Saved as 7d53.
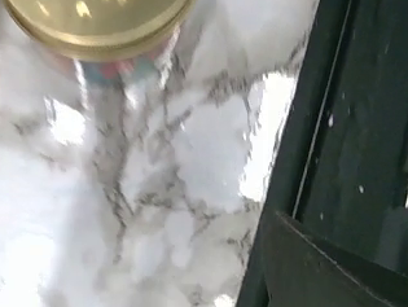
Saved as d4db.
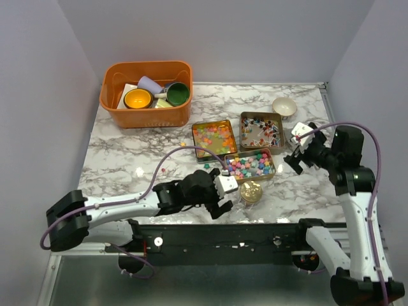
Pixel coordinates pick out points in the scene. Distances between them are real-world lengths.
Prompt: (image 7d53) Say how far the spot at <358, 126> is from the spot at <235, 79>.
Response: About 6.7cm

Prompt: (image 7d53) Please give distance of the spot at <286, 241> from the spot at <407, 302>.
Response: About 4.3cm

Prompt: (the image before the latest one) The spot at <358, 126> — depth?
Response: About 27.0cm

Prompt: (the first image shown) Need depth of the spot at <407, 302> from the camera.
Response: About 8.4cm

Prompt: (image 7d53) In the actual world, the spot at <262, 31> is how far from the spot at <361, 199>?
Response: About 9.9cm

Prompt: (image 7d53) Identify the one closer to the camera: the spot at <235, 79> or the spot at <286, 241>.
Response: The spot at <286, 241>

